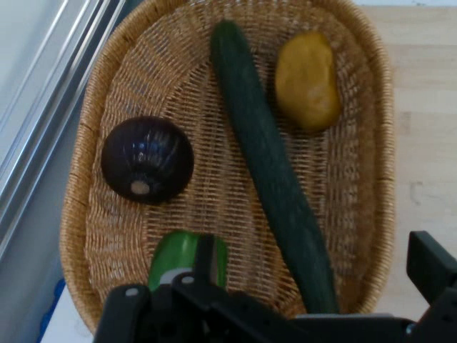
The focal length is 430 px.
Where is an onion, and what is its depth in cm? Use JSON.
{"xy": [146, 158], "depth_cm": 35.6}
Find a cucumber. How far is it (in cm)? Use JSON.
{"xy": [275, 168], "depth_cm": 35.7}
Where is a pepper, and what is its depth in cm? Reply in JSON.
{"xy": [187, 259], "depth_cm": 33.4}
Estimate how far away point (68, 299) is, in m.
0.41
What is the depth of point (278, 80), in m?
0.39
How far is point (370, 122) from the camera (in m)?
0.36
